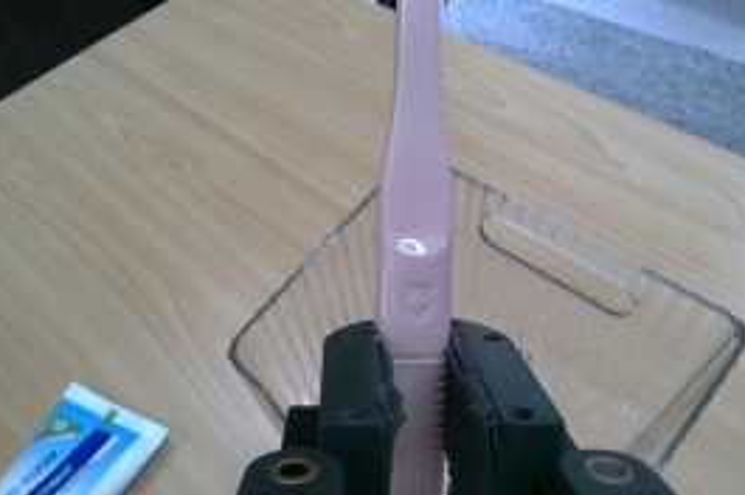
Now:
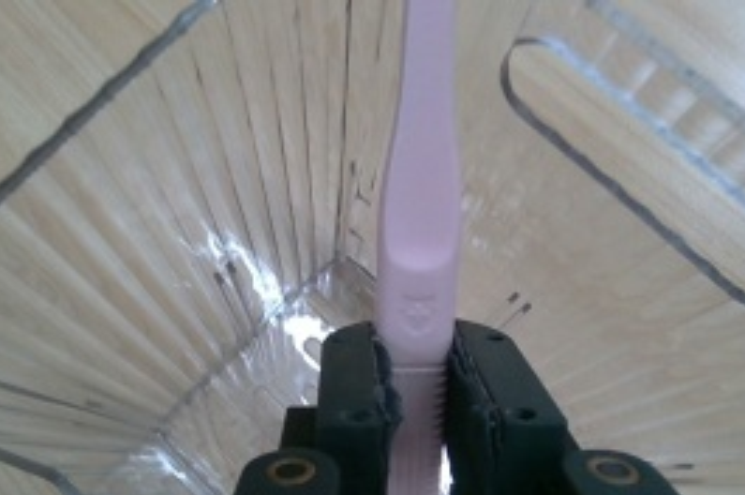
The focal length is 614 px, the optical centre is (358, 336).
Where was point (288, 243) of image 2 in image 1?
hidden
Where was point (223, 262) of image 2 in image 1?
hidden
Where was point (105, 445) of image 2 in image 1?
hidden
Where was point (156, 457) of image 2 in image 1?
hidden
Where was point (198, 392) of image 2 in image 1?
hidden
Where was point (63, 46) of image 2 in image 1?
[243, 256]
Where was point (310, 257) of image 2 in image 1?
hidden
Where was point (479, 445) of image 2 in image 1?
on the gripper
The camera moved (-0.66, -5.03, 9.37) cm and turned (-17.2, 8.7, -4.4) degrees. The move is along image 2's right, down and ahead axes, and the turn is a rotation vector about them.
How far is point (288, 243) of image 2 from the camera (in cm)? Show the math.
Same point in image 1: hidden, so can't triangulate
Depth by eye: about 15.8 cm
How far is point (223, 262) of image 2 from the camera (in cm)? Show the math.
Same point in image 1: hidden, so can't triangulate
Depth by eye: about 13.1 cm
